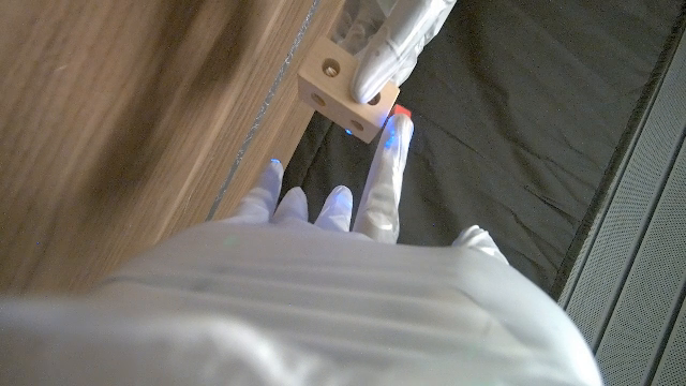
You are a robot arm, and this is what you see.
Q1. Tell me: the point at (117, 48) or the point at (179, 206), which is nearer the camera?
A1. the point at (117, 48)

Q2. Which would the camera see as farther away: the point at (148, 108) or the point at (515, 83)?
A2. the point at (515, 83)

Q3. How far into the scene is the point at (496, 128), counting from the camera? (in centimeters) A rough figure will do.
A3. around 65 cm

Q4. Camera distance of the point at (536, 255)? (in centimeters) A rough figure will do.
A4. around 65 cm

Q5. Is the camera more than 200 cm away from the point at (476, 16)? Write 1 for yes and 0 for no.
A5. 0

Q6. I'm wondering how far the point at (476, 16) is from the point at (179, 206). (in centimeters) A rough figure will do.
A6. around 81 cm

